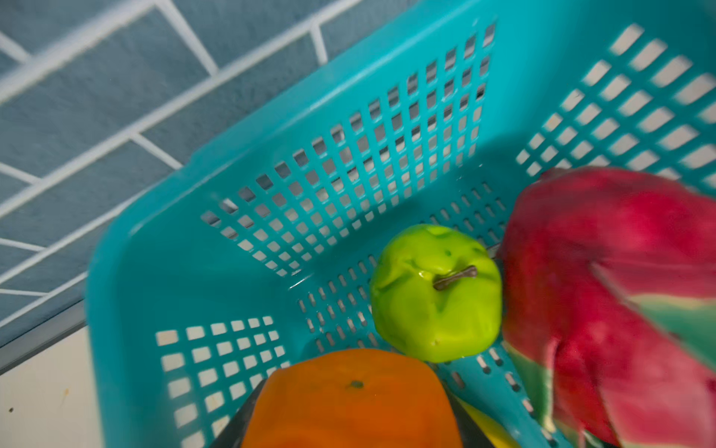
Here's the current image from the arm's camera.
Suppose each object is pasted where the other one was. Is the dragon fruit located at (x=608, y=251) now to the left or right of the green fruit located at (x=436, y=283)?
left
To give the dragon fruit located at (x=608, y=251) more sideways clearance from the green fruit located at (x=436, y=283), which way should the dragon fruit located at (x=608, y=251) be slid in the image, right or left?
right
